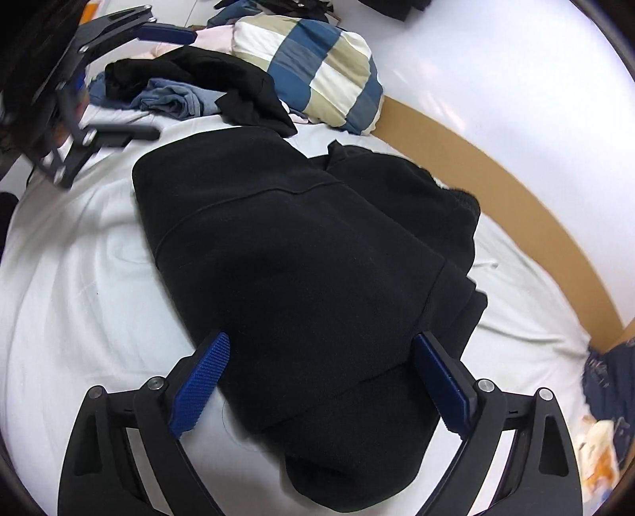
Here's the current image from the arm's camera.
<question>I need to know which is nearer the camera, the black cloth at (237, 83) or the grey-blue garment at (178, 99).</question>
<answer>The grey-blue garment.</answer>
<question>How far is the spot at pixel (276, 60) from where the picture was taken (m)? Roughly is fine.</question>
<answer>0.54 meters.</answer>
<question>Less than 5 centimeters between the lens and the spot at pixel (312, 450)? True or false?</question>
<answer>False.</answer>
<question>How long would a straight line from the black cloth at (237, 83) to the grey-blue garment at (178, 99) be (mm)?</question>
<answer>148 millimeters.</answer>
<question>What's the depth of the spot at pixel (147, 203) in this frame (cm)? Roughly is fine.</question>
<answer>14 centimeters.</answer>
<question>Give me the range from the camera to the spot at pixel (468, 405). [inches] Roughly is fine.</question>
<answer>2 inches.</answer>
